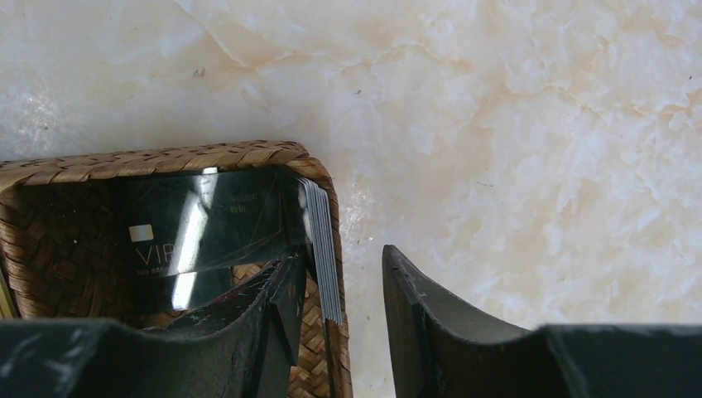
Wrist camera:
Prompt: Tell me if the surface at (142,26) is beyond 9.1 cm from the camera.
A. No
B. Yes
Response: B

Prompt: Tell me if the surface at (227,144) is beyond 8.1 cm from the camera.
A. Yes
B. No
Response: A

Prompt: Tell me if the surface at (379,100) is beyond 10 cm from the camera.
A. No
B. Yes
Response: B

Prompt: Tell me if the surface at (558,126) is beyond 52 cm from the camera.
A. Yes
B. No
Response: B

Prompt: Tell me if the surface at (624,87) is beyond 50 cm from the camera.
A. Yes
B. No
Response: B

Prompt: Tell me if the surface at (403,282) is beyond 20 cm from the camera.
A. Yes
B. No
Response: B

